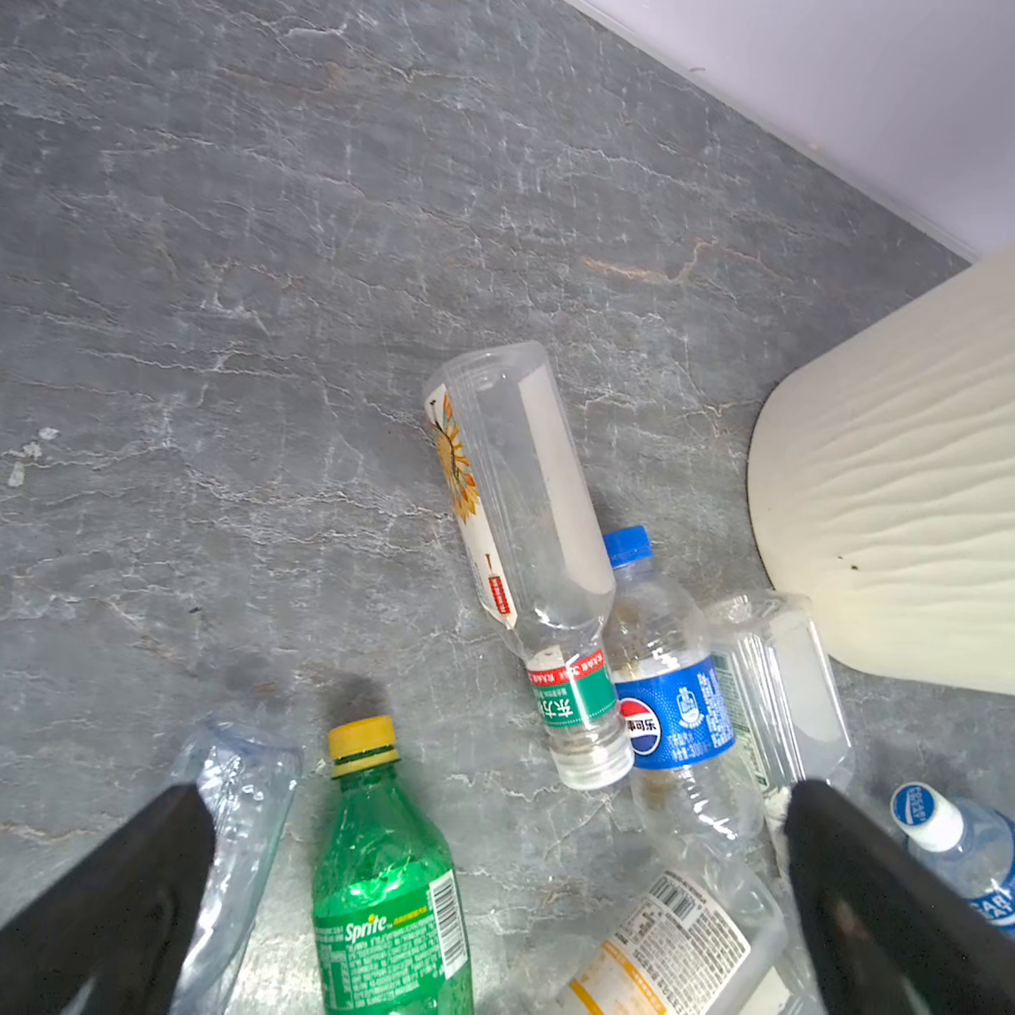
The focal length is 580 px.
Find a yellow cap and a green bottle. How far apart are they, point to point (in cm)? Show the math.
Yellow cap: pixel (363, 744), depth ≈ 26.1 cm
Green bottle: pixel (391, 937), depth ≈ 22.4 cm
Difference in the image plane ≈ 5.8 cm
Depth difference = 26.1 - 22.4 = 3.7 cm
Straight-line distance = sqrt(difference in the image plane^2 + depth difference^2) = sqrt(5.8^2 + 3.7^2) = 6.9 cm
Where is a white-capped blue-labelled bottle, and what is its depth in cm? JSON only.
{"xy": [971, 844], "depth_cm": 34.5}
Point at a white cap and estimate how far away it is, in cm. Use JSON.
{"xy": [925, 815], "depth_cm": 34.9}
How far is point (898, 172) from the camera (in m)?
0.516
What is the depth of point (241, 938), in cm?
23.1
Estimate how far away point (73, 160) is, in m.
0.295
